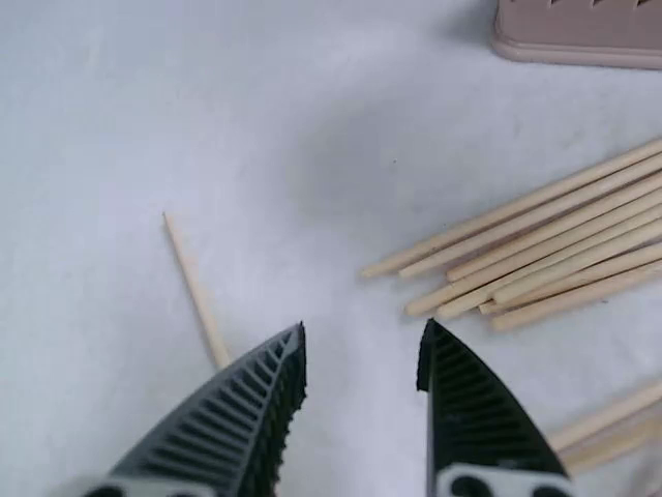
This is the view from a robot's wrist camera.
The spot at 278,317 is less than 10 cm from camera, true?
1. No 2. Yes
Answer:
1
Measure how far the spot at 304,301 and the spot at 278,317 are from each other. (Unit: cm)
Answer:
1.3 cm
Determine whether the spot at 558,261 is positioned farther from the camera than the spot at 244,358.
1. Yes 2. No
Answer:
1
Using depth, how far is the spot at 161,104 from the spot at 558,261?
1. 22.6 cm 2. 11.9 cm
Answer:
1
